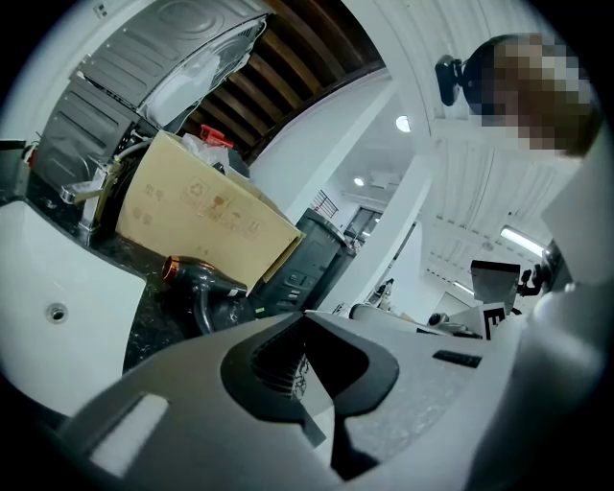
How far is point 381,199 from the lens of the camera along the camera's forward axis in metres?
3.306

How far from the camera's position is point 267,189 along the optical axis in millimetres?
1073

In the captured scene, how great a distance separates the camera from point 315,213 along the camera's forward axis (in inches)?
39.68

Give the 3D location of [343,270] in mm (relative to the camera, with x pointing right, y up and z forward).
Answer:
(395, -302, 1506)

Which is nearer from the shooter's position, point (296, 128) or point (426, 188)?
point (426, 188)

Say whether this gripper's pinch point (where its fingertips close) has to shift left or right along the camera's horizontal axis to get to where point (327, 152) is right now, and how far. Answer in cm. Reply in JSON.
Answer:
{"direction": "right", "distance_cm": 10.9}

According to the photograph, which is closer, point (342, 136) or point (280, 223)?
point (280, 223)

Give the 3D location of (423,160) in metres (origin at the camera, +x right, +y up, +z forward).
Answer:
(1.321, 0.935, 1.247)

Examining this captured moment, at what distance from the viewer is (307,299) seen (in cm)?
137.0

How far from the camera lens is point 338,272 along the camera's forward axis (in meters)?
1.474

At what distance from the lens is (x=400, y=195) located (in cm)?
127.4

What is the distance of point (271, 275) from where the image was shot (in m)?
0.570

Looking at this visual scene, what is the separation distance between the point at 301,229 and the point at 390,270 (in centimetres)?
474.8

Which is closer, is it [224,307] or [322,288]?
[224,307]

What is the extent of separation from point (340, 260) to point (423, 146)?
1.570 m

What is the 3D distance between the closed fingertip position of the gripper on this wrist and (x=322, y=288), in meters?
1.390

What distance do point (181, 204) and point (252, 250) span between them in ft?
0.809

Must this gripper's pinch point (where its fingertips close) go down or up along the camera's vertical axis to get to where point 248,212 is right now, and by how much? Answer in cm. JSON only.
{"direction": "up", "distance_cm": 13.9}

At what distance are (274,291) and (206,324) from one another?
79.2 centimetres

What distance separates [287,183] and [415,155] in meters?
1.617

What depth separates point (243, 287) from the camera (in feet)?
1.351

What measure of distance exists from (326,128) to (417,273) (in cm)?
495.5

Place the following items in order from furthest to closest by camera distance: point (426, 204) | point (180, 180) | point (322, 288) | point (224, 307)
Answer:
point (426, 204)
point (322, 288)
point (224, 307)
point (180, 180)

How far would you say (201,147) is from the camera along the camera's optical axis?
1.378 feet

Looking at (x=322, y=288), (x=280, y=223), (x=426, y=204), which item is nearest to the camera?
(x=280, y=223)

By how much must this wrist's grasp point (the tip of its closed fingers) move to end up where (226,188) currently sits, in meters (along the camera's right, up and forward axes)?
(-0.211, 0.191, 0.216)

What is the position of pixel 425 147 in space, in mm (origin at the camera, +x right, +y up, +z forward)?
(1279, 1036, 1131)
